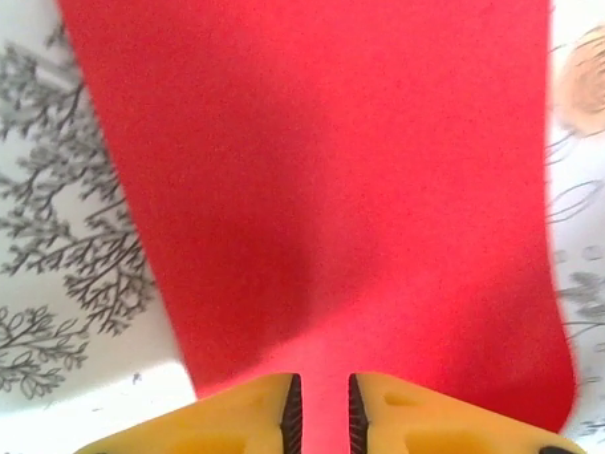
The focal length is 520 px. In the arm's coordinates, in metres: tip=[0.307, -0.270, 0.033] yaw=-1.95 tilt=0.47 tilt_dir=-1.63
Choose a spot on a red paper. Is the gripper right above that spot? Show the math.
Red paper: at (319, 94)
Where the gripper would land: (288, 345)
Gap right in the image ≈ 0.007 m
Gap up in the image ≈ 0.051 m
Image right, in the arm's axes = (cos(yaw), sin(yaw)) = (cos(-1.95), sin(-1.95)) = (-0.370, -0.929)
Image up, in the arm's axes = (-sin(yaw), cos(yaw)) = (0.929, -0.370)
Move = gap right × image right + gap up × image up = 0.007 × (-0.370, -0.929) + 0.051 × (0.929, -0.370) = (0.045, -0.025) m
Target = tip + move = (0.307, -0.270) + (0.045, -0.025) = (0.352, -0.295) m
Distance to move = √(0.045² + (-0.025)²) = 0.051 m
Lined up (within 0.02 m)? 0.051 ≥ 0.02, so no
